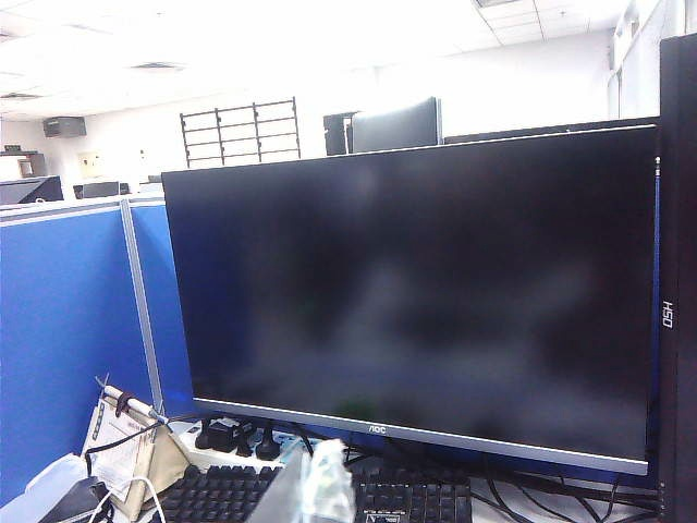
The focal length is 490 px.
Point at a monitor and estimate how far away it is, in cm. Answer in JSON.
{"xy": [425, 295], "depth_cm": 59.5}
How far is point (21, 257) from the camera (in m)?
0.76
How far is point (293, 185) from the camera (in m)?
0.64
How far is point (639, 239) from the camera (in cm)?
49.5
